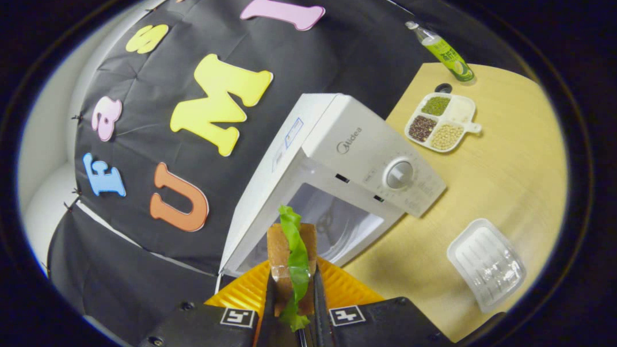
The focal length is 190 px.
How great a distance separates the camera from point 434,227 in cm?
25.7

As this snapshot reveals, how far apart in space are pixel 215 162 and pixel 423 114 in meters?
0.674

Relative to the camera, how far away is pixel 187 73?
1.501 ft

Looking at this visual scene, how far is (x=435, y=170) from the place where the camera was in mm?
305

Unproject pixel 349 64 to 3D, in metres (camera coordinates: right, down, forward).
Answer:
(0.145, -0.403, 0.495)

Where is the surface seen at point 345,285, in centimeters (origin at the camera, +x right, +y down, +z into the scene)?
(2.4, 7.4, 8.9)

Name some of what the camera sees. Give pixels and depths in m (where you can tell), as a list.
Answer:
- round knob [399,175]
- ridged clear plastic tray [486,262]
- green bottle [443,50]
- microwave [343,165]
- sandwich [292,258]: 0.102 m

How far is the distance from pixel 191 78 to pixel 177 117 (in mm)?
171

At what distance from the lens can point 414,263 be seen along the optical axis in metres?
0.262

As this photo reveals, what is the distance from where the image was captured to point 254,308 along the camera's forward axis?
6.3 centimetres

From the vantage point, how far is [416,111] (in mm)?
423

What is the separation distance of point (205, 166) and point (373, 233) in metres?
0.588

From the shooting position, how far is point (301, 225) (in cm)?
12.7

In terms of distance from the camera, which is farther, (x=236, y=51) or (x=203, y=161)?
(x=203, y=161)

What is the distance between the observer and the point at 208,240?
0.722 metres

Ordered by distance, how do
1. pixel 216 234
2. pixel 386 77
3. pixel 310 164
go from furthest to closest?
pixel 216 234
pixel 386 77
pixel 310 164

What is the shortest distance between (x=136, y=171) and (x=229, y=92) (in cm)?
55.9

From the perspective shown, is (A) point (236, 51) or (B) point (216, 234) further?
(B) point (216, 234)
